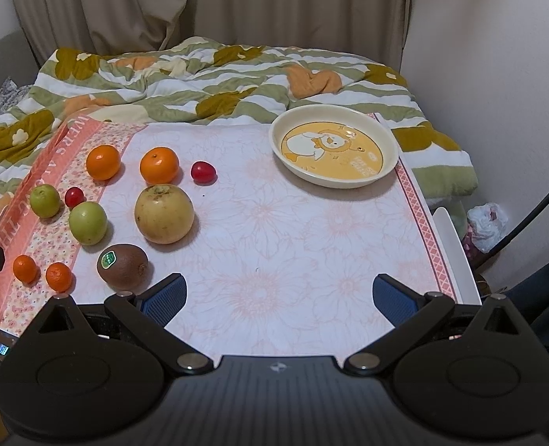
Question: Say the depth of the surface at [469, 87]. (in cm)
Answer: I'd estimate 77.1 centimeters.

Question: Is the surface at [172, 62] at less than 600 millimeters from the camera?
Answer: No.

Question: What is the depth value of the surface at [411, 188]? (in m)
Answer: 0.396 meters, roughly.

